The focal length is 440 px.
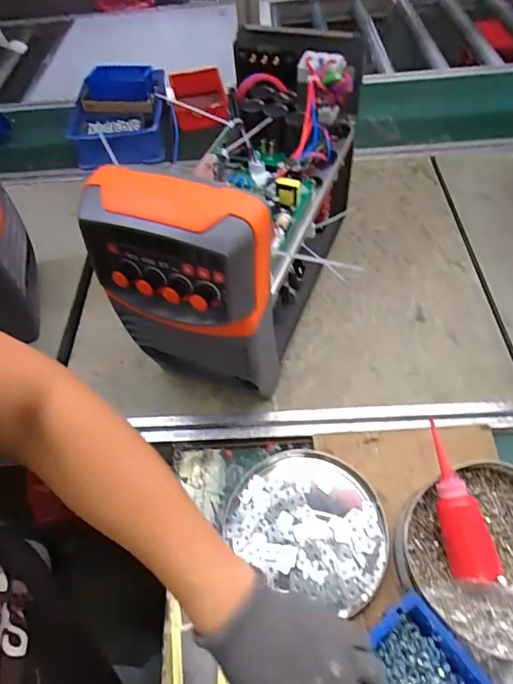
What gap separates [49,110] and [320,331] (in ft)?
3.076

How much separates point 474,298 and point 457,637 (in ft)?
1.691

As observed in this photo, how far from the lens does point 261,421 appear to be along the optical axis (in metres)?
0.644

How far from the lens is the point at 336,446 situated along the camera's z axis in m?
0.585

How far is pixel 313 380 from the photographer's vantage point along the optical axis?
2.223 feet

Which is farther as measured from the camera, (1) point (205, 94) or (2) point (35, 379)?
(1) point (205, 94)

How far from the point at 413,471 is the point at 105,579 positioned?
0.897 metres

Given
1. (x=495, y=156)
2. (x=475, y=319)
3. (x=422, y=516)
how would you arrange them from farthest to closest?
(x=495, y=156) > (x=475, y=319) > (x=422, y=516)

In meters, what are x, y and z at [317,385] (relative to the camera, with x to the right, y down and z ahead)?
(0.093, 0.066, 0.673)

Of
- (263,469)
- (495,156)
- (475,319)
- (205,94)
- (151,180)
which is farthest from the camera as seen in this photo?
(205,94)

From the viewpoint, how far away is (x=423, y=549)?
1.611 feet

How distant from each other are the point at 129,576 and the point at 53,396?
98.7cm

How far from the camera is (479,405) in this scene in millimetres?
631

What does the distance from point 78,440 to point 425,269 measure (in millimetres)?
666

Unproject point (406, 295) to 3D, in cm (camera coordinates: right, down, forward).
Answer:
(25.6, -7.9, 74.7)

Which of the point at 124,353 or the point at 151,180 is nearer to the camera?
the point at 151,180

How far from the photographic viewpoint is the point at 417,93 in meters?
1.053

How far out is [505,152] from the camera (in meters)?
0.922

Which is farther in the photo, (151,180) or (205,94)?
(205,94)

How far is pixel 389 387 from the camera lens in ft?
2.153

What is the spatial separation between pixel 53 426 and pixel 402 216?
78.2 cm

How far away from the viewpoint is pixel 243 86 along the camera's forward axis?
603 mm

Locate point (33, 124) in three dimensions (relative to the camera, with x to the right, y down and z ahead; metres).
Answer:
(-0.575, -0.563, 1.132)
